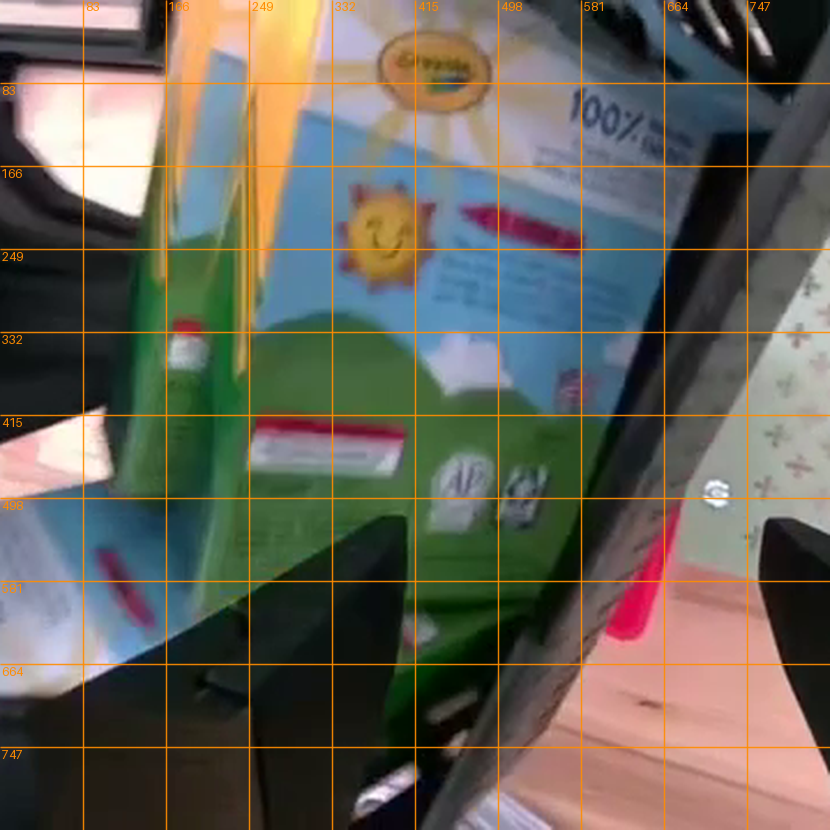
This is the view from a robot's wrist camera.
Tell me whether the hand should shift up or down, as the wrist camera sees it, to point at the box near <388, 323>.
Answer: up
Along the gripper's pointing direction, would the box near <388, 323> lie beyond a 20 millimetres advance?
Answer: no
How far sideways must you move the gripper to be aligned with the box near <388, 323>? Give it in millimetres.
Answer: left 29 millimetres
